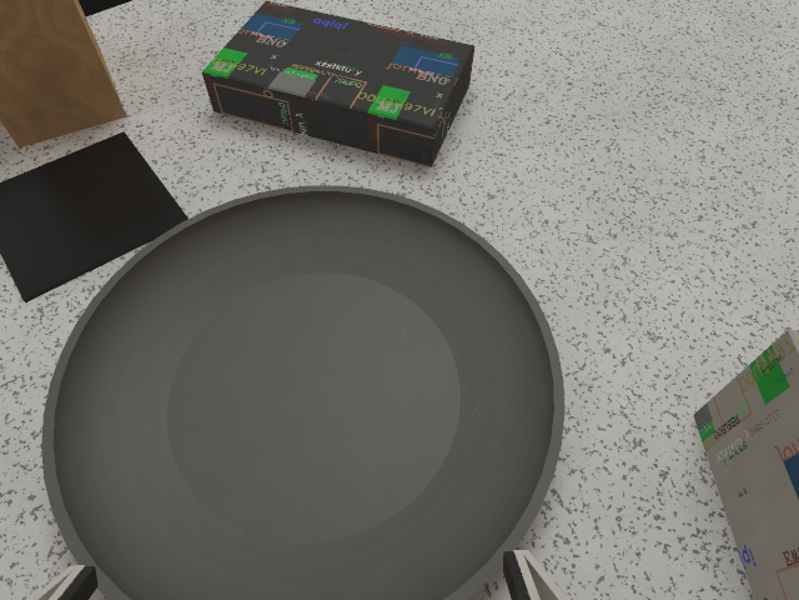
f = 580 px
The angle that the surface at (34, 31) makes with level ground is 90°.
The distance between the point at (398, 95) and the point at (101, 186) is 14.5 cm.
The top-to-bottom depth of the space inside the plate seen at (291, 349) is 1.8 cm.
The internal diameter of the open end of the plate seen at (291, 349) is 16.6 cm.
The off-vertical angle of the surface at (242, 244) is 63°.
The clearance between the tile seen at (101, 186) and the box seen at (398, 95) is 4.4 cm.
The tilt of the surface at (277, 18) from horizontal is 0°.
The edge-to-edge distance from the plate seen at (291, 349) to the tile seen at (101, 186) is 2.4 cm.
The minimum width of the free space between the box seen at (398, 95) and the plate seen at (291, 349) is 4.1 cm.
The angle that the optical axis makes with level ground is 56°.
